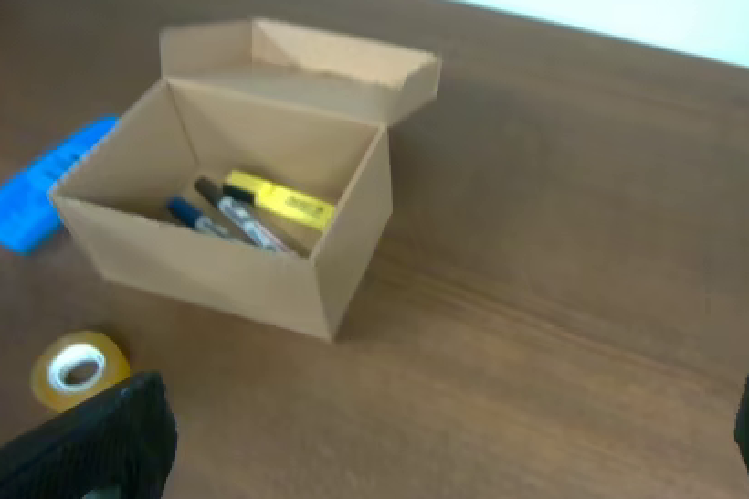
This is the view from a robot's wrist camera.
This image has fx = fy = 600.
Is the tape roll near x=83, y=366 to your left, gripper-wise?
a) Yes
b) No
a
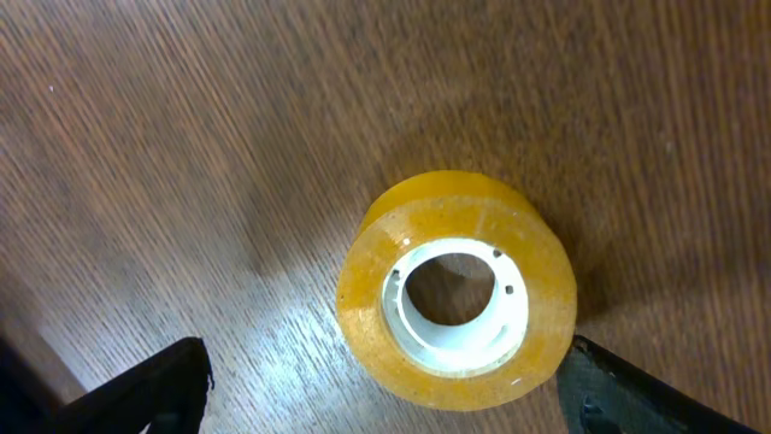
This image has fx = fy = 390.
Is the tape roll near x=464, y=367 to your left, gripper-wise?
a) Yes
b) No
b
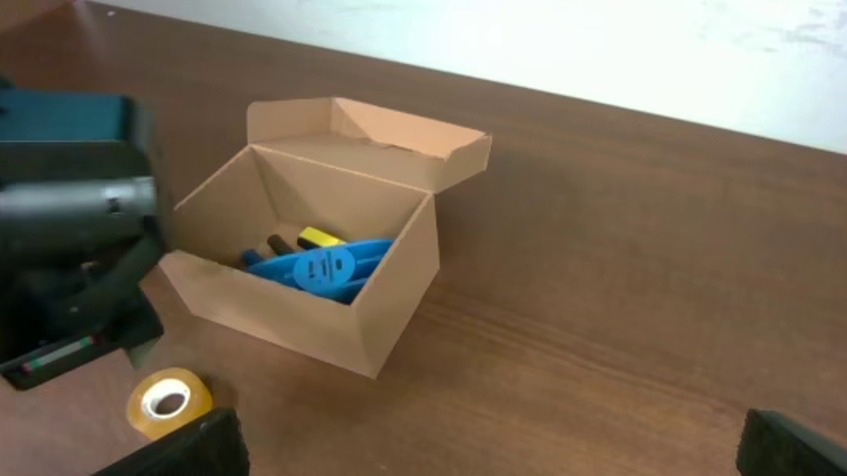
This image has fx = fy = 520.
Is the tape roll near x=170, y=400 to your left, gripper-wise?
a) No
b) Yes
b
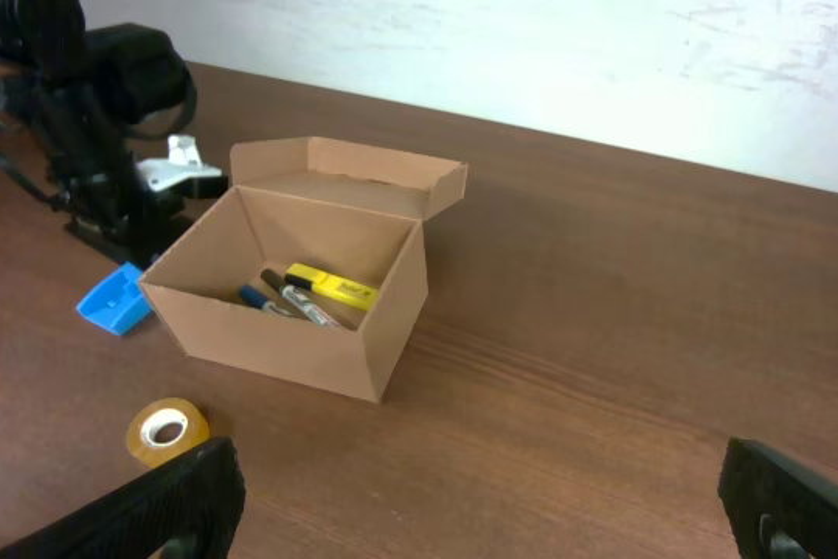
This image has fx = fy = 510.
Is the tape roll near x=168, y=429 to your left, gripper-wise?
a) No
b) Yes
b
